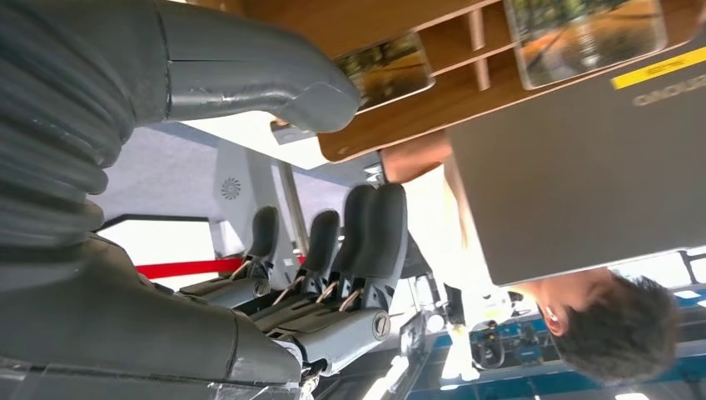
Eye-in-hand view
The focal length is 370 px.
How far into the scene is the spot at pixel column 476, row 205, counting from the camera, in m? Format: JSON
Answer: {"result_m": 0.246}
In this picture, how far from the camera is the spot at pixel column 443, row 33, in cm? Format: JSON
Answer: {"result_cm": 12.9}
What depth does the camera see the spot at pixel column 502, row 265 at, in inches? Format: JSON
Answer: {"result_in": 9.3}
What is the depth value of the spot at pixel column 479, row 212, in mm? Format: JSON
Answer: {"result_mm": 245}
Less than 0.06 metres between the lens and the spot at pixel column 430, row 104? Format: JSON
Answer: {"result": false}
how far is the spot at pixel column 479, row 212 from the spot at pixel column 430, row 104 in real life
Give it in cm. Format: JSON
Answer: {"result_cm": 11.8}
